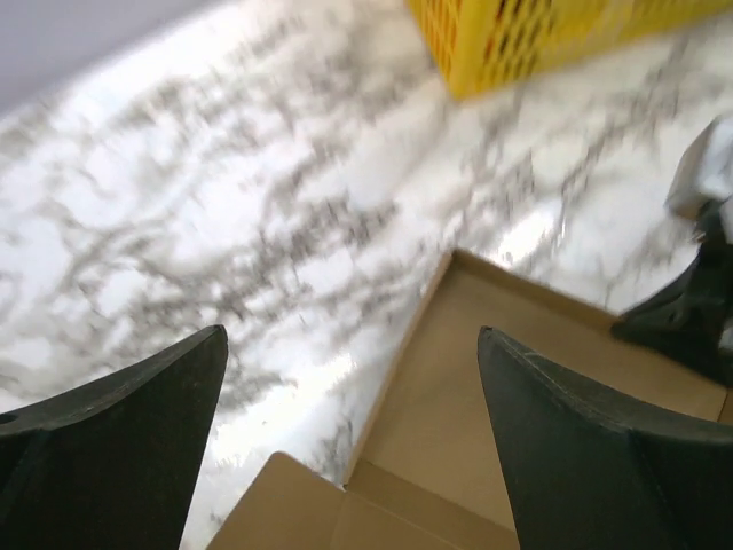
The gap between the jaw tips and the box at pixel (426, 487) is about 27 cm.
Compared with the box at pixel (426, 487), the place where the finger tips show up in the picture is higher.
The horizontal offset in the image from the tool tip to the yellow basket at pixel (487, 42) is 11 cm to the right.
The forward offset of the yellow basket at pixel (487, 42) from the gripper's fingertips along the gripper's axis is 32 cm.
